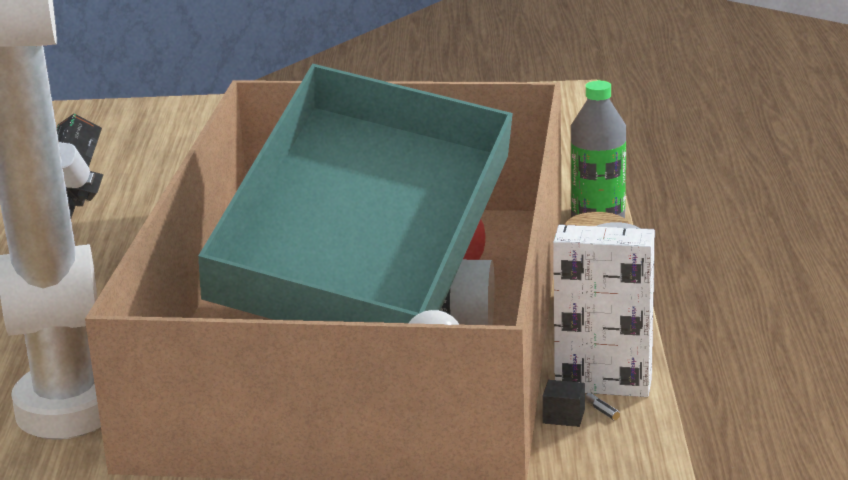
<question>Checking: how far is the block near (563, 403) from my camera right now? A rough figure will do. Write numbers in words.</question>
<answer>six feet</answer>
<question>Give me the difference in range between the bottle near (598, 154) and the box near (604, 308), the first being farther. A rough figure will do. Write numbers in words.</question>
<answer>one foot</answer>
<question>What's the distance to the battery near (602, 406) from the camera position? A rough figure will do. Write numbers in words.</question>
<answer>six feet</answer>
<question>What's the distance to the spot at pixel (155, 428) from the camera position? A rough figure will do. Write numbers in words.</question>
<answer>five feet</answer>
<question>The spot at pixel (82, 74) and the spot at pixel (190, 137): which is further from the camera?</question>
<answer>the spot at pixel (82, 74)</answer>
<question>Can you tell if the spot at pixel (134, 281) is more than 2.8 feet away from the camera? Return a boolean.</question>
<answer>true</answer>
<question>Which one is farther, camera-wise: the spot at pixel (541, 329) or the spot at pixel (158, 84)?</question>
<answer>the spot at pixel (158, 84)</answer>
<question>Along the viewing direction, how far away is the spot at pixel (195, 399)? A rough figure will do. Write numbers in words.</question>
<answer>five feet</answer>
